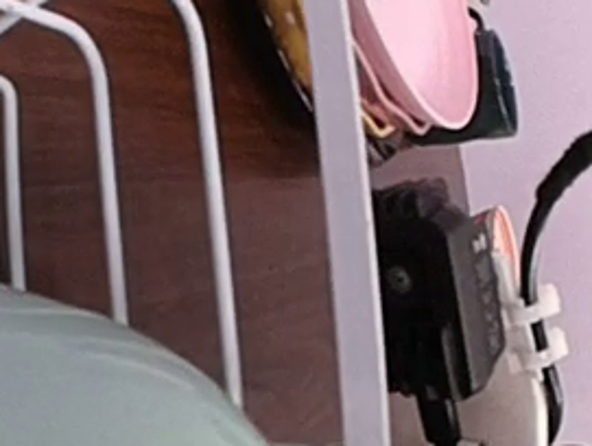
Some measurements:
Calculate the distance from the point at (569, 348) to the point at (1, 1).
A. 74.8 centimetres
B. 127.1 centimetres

A.

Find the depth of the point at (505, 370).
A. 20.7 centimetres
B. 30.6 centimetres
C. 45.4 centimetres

A.

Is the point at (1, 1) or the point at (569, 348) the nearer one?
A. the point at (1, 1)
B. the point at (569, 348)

A.

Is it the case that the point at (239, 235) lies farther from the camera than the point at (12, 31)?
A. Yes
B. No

A.

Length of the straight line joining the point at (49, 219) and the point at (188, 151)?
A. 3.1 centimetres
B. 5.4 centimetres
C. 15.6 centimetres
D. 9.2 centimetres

D.

